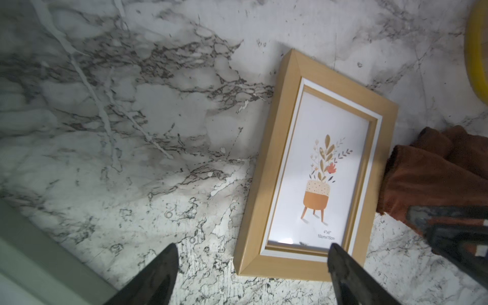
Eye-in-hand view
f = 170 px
lens-to-reddish-brown knit cloth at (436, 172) distance: 7 inches
the reddish-brown knit cloth side relative to gripper (left/right): right
